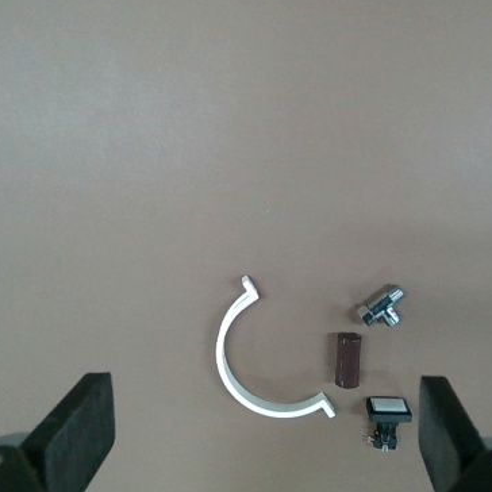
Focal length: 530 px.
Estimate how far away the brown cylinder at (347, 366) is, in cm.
63.6
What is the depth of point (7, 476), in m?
0.100
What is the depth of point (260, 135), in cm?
62.2
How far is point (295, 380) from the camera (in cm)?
64.6
